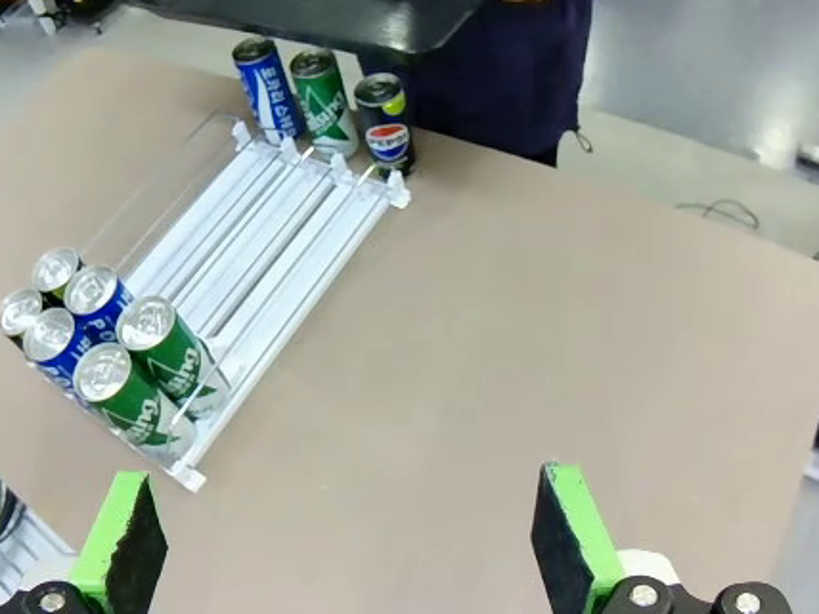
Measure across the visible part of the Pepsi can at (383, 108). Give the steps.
Real span: about 10.4 cm
Edges: (375, 76), (398, 169)
Span in the image = sqrt((398 - 375)^2 + (169 - 76)^2) = 96 px
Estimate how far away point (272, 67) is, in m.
0.762
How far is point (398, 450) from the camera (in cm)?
58.5
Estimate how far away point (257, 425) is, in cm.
62.4
